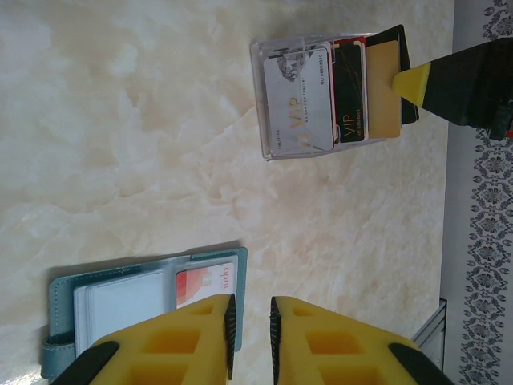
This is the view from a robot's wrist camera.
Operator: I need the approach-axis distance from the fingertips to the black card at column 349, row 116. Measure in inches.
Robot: 9.0
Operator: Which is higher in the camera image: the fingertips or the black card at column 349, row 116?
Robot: the black card at column 349, row 116
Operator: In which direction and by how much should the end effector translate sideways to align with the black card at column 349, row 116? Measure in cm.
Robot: right 9.0
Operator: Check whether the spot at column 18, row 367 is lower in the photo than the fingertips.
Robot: yes
